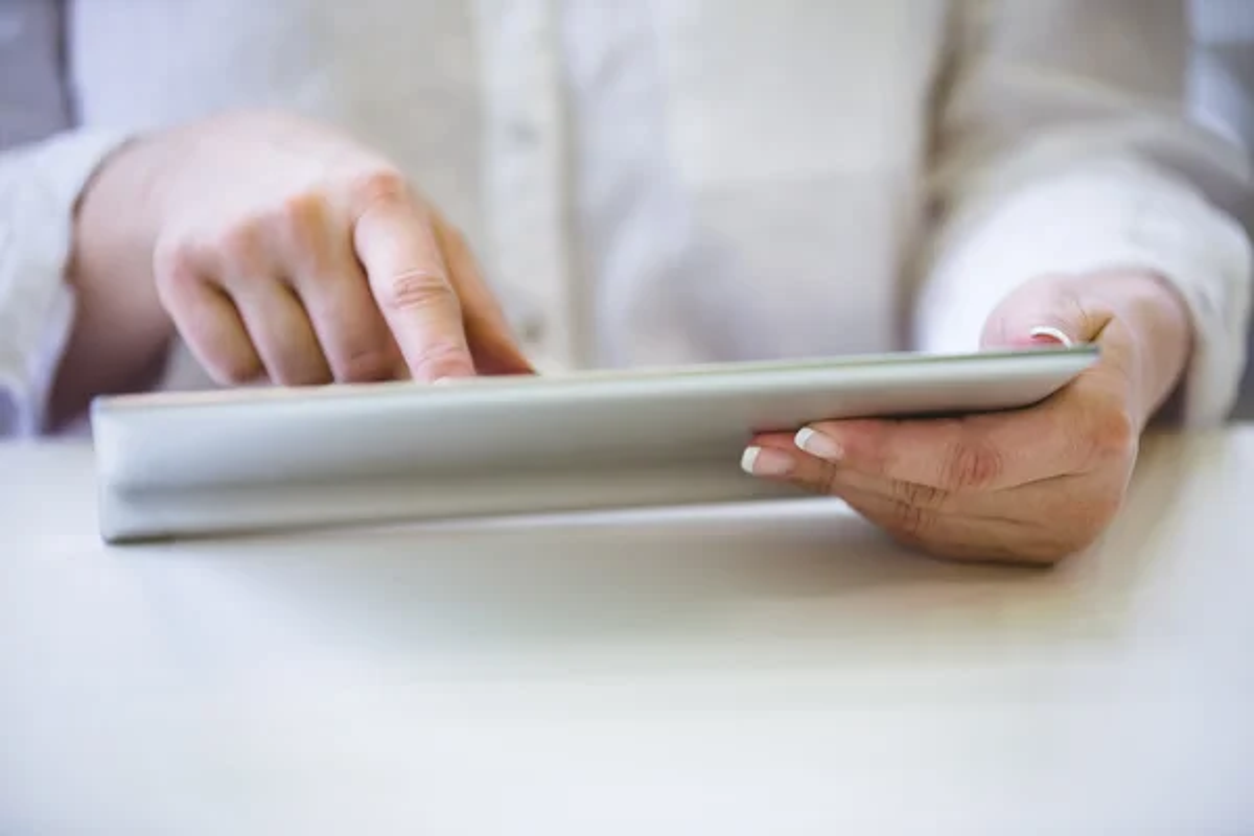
Along the viewing direction, how far away is the white tablet near column 511, row 439? (Unit: cm) Round it.
38 cm

Guess the length of the white tablet near column 511, row 439. (Unit: cm) Round it.
24 cm

